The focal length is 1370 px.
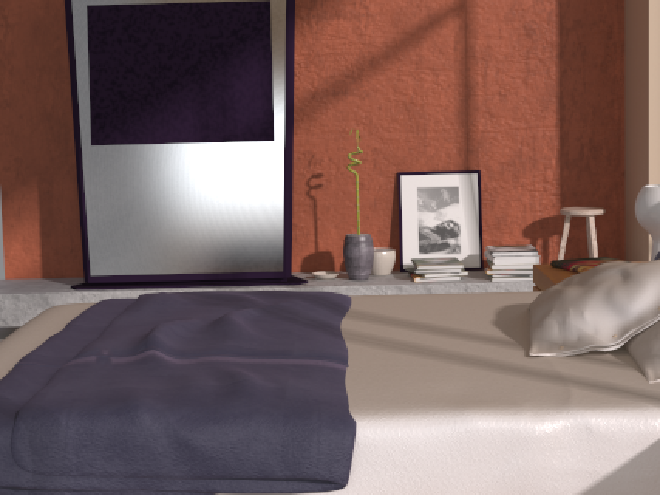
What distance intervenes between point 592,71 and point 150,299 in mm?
3857

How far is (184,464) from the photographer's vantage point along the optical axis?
3007mm

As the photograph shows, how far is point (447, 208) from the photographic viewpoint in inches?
300

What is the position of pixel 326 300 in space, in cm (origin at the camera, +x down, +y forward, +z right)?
(18, 455, -1)

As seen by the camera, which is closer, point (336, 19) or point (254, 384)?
point (254, 384)

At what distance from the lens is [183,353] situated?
11.9 ft

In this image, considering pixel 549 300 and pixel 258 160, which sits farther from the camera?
pixel 258 160

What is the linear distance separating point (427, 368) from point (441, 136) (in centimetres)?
422

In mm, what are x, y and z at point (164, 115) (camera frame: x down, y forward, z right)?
(-693, 7176, -869)

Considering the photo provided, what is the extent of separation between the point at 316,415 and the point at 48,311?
6.08 ft

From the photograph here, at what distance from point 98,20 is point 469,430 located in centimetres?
467

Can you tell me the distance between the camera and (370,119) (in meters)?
7.61

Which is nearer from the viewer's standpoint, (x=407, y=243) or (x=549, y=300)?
(x=549, y=300)

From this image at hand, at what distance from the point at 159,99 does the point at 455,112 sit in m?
1.64

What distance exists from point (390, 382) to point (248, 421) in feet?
1.55

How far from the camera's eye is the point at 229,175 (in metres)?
7.19

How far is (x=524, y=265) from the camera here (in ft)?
23.5

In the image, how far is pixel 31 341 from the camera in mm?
4071

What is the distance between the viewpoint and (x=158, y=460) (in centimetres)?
301

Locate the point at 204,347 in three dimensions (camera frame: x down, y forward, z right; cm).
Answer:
(27, 372, -34)

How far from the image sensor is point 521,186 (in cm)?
765

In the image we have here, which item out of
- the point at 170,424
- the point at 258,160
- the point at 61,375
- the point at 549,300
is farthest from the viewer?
the point at 258,160

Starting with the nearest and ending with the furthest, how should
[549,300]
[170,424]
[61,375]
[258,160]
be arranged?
[170,424], [61,375], [549,300], [258,160]
